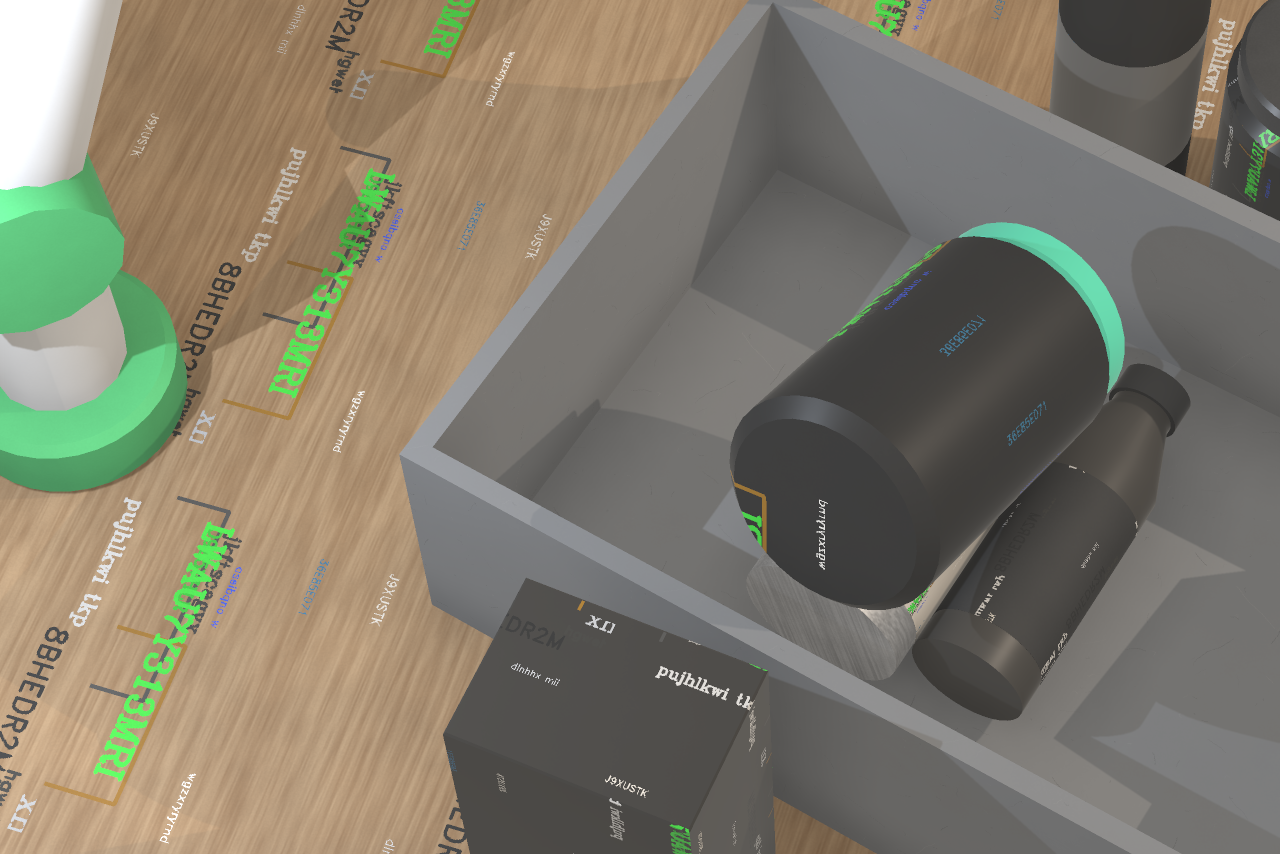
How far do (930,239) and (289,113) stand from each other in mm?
290

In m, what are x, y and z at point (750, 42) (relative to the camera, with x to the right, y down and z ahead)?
(0.044, -0.154, 1.378)

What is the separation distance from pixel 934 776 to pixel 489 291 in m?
0.34

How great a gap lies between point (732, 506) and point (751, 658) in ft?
0.54

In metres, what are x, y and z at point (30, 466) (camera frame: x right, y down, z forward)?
(-0.248, 0.016, 1.399)

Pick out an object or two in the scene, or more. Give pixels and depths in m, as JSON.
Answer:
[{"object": "bottle", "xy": [1052, 553], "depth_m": 1.323}]

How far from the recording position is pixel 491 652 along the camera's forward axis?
1190 mm

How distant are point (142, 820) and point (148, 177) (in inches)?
12.08

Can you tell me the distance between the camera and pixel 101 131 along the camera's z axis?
151.2 centimetres

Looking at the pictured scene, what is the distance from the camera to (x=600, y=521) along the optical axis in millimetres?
1396

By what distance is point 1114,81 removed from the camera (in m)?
1.37

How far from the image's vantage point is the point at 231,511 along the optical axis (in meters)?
1.41

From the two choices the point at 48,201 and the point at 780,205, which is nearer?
the point at 48,201

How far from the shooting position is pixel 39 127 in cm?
124.8

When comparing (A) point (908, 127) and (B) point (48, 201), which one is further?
(A) point (908, 127)

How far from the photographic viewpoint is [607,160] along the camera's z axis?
4.891 ft

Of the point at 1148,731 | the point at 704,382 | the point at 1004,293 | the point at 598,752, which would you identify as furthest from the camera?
the point at 704,382

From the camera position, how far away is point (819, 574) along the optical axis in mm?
1241
